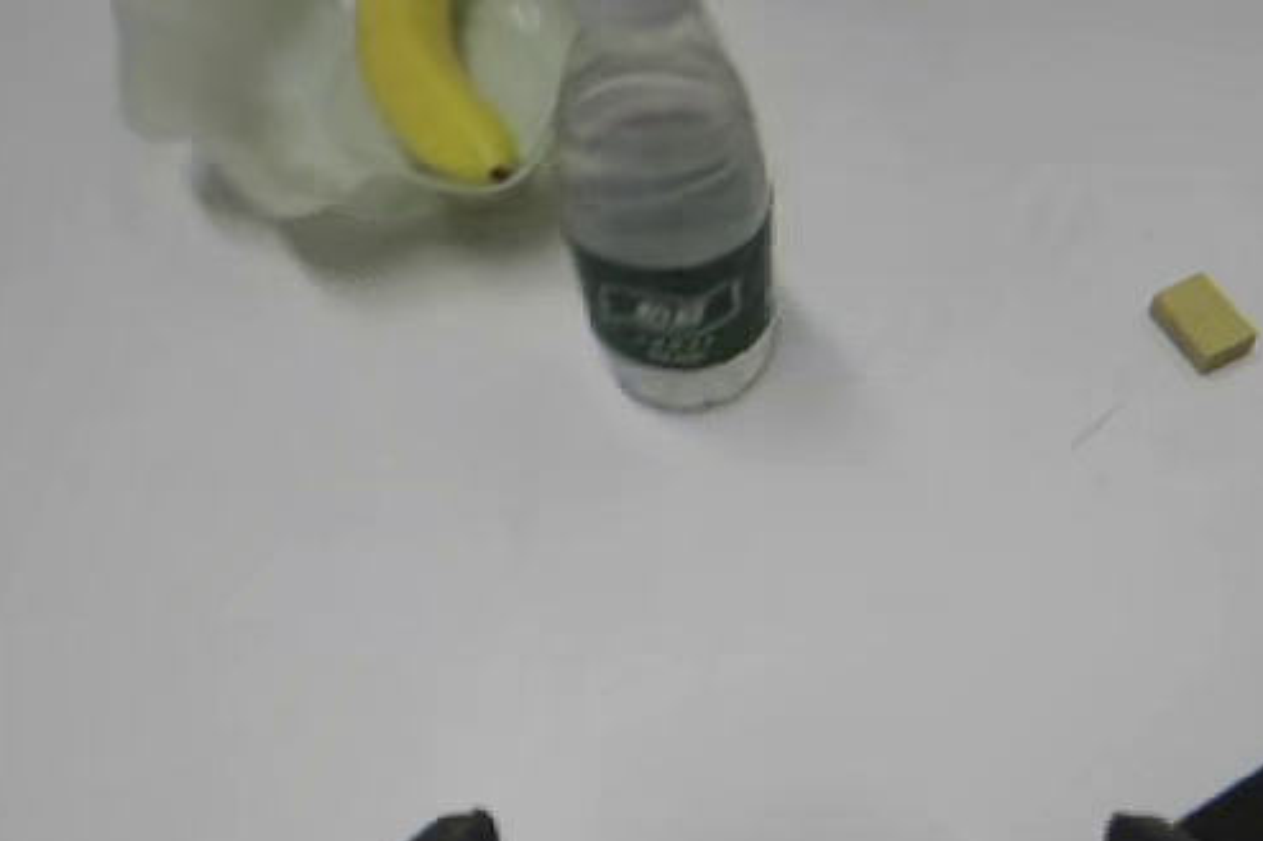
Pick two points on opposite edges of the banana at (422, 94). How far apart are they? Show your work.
Physical size ≈ 3.4 cm
Endpoints: (383, 112), (466, 74)
Apparent size = √((466 − 383)² + (112 − 74)²) = 91 px
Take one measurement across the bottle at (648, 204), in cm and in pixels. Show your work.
Physical size ≈ 6.1 cm
Endpoints: (562, 207), (771, 202)
Apparent size = √((771 − 562)² + (207 − 202)²) = 209 px
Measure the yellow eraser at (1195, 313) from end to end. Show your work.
Physical size ≈ 3.4 cm
Endpoints: (1173, 287), (1234, 359)
Apparent size = √((1234 − 1173)² + (359 − 287)²) = 94 px
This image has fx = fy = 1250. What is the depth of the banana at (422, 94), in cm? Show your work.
Distance = focal length × physical size / apparent size = 1250 × 3.4 / 91 = 46.7 cm
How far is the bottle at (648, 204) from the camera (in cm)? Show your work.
Distance = focal length × physical size / apparent size = 1250 × 6.1 / 209 = 36.5 cm
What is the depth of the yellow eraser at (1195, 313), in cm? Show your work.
Distance = focal length × physical size / apparent size = 1250 × 3.4 / 94 = 45.2 cm
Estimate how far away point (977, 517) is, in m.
0.42
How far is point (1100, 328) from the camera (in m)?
0.45
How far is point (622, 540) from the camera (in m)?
0.41
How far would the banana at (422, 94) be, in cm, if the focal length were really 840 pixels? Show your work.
Distance = focal length × physical size / apparent size = 840 × 3.4 / 91 = 31.4 cm
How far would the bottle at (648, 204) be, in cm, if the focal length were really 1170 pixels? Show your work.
Distance = focal length × physical size / apparent size = 1170 × 6.1 / 209 = 34.1 cm
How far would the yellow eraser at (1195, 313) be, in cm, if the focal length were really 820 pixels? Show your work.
Distance = focal length × physical size / apparent size = 820 × 3.4 / 94 = 29.7 cm
